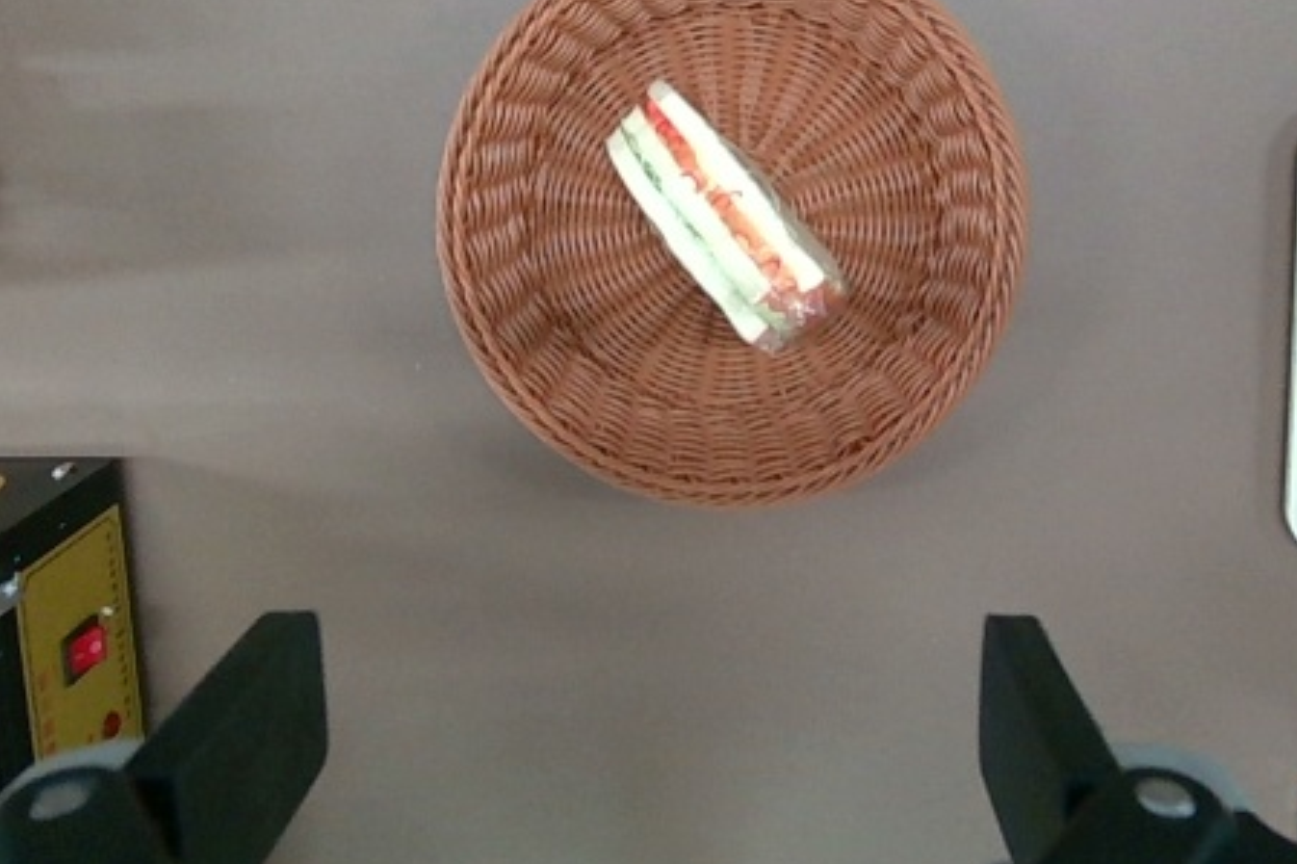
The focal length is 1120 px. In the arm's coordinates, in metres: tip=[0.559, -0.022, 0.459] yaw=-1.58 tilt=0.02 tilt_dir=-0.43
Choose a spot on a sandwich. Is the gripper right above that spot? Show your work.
Sandwich: pixel (726, 212)
Spot straight below the gripper: (706, 276)
Gap right in the image ≈ 0.010 m
Gap up in the image ≈ 0.027 m
Image right, in the arm's axes = (cos(yaw), sin(yaw)) = (cos(-1.58), sin(-1.58)) = (-0.009, -1.000)
Image up, in the arm's axes = (-sin(yaw), cos(yaw)) = (1.000, -0.009)
Move = gap right × image right + gap up × image up = 0.010 × (-0.009, -1.000) + 0.027 × (1.000, -0.009) = (0.027, -0.010) m
Goal = tip + move = (0.559, -0.022) + (0.027, -0.010) = (0.586, -0.032) m
Distance to move = √(0.027² + (-0.010)²) = 0.029 m
Lined up (within 0.02 m)? 0.029 ≥ 0.02, so no
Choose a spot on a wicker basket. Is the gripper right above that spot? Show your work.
Wicker basket: pixel (538, 301)
Spot straight below the gripper: (706, 276)
Gap right in the image ≈ -0.092 m
Gap up in the image ≈ -0.027 m
Image right, in the arm's axes = (cos(yaw), sin(yaw)) = (cos(-1.58), sin(-1.58)) = (-0.009, -1.000)
Image up, in the arm's axes = (-sin(yaw), cos(yaw)) = (1.000, -0.009)
Move = gap right × image right + gap up × image up = -0.092 × (-0.009, -1.000) + (-0.027) × (1.000, -0.009) = (-0.026, 0.092) m
Goal = tip + move = (0.559, -0.022) + (-0.026, 0.092) = (0.533, 0.070) m
Distance to move = √((-0.026)² + 0.092²) = 0.096 m
Lined up (within 0.02 m)? 0.096 ≥ 0.02, so no
